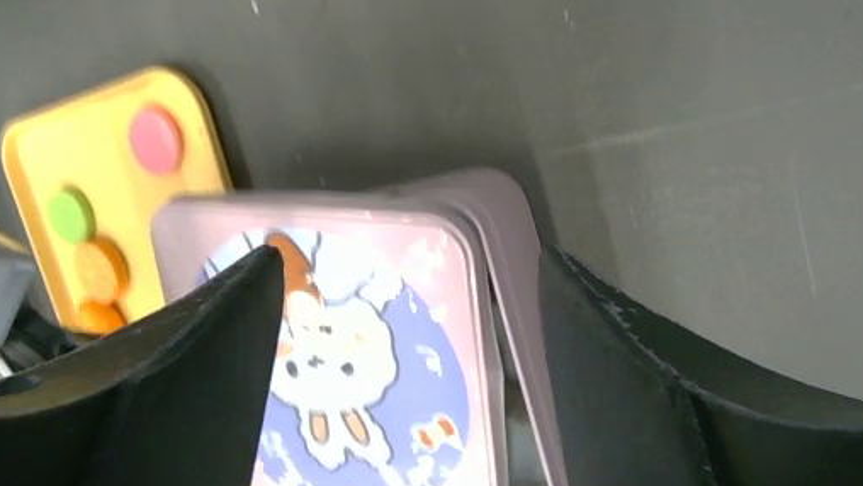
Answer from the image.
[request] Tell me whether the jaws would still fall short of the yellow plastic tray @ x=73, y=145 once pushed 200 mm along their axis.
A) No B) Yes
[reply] B)
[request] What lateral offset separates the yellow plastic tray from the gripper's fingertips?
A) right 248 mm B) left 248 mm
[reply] B)
